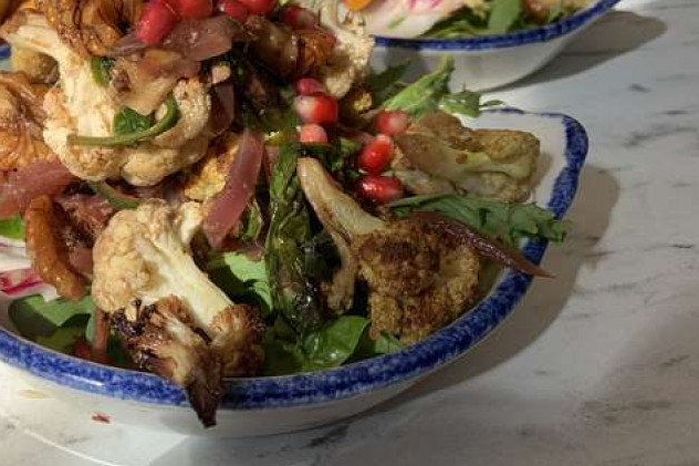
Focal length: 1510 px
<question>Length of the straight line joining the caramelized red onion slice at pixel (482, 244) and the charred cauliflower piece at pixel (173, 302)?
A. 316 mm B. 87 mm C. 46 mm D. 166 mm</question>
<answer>B.</answer>
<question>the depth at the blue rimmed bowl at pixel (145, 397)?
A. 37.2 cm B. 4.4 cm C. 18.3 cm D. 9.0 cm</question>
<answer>A.</answer>
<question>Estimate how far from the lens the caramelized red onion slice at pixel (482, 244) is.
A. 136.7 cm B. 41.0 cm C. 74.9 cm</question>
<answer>B.</answer>
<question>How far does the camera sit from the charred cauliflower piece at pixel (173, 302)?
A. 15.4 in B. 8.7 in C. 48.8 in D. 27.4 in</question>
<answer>A.</answer>
